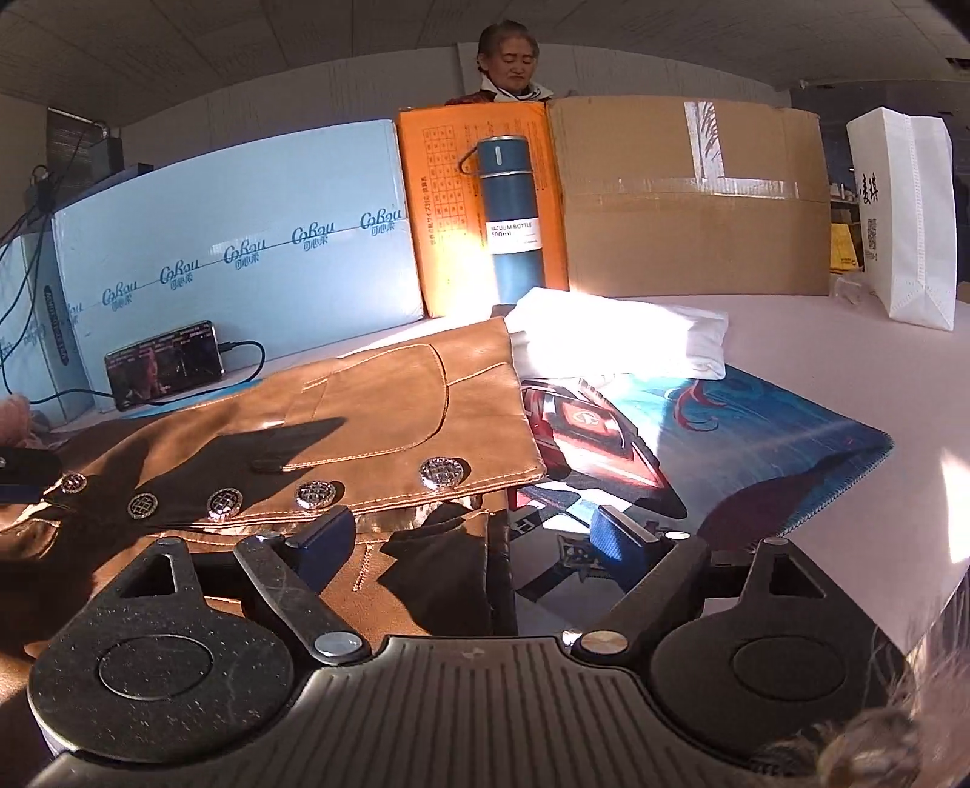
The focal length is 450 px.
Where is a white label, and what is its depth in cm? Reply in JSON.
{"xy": [513, 236], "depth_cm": 50.9}
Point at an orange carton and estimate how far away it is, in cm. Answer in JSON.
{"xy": [446, 209], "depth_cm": 54.5}
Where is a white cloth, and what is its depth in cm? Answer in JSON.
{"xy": [564, 334], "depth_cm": 36.4}
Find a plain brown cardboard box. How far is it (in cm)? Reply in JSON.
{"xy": [641, 228], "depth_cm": 52.7}
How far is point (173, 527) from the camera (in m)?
0.191
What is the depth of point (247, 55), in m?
2.469
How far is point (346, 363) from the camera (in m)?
0.355
